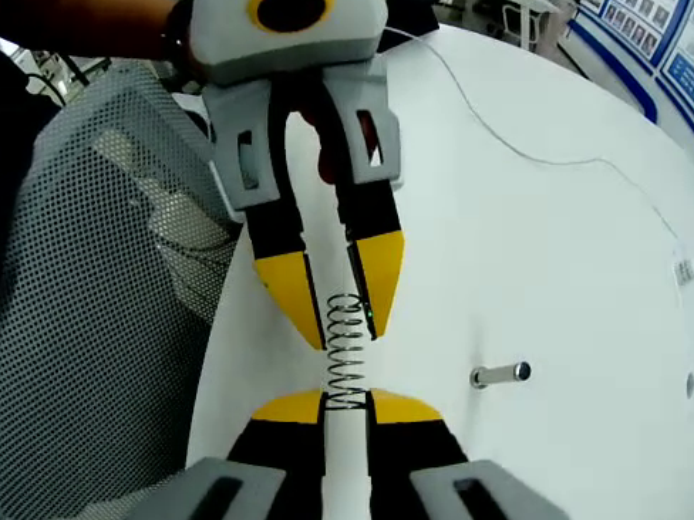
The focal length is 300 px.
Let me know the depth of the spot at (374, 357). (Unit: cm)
19.9 centimeters

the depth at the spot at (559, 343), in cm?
20.4 centimeters

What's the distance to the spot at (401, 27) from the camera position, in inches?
15.3 inches

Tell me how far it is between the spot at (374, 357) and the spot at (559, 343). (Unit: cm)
16.3 centimeters

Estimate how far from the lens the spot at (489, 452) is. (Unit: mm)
169 millimeters

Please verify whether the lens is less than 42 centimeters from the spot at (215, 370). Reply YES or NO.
YES

